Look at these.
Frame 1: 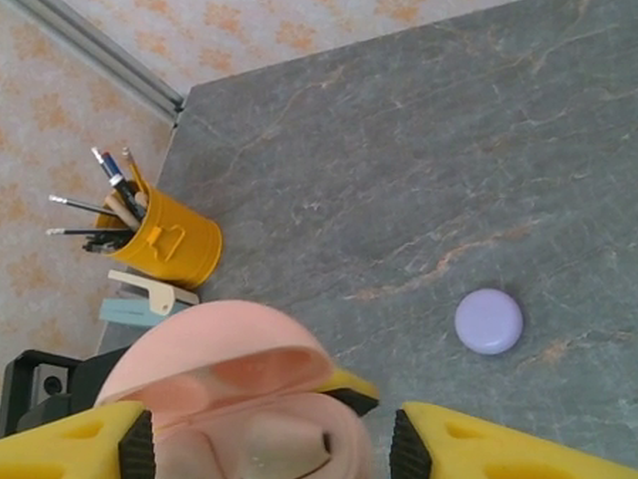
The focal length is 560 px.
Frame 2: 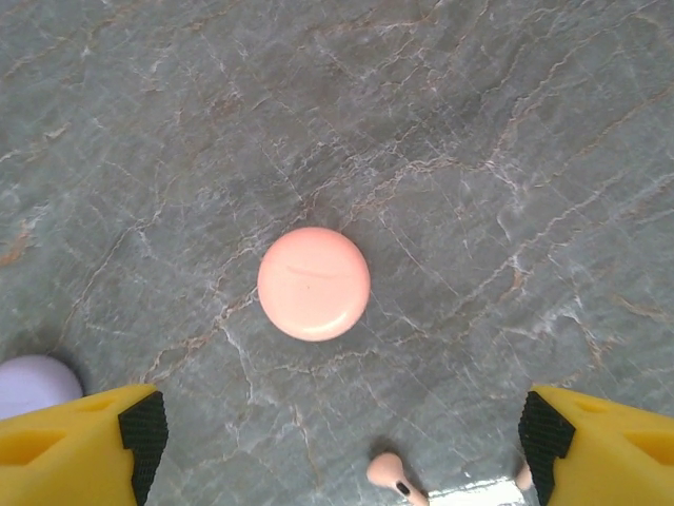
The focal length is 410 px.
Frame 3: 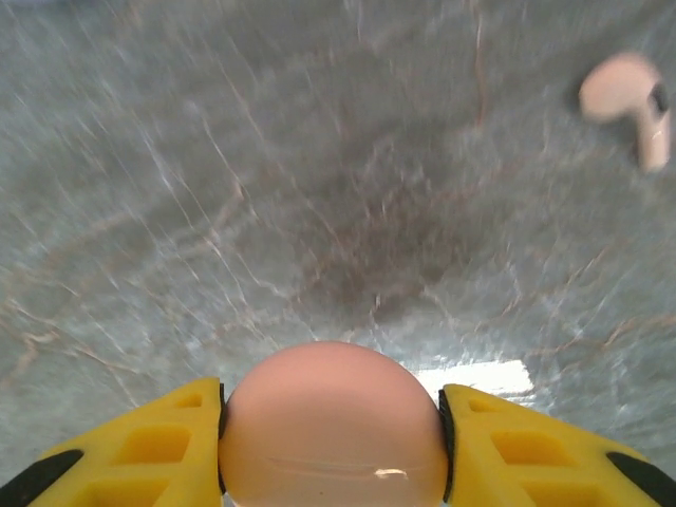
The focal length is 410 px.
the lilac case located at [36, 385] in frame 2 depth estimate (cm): 19.0
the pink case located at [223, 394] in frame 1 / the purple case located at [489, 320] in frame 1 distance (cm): 34.8
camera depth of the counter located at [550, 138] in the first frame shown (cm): 47.8
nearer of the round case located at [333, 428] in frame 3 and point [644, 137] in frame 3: round case located at [333, 428] in frame 3
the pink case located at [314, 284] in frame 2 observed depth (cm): 17.2
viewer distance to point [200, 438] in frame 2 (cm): 20.2
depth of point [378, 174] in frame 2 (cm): 18.9
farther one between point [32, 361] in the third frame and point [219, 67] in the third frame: point [32, 361] in the third frame
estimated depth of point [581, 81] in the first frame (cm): 48.4
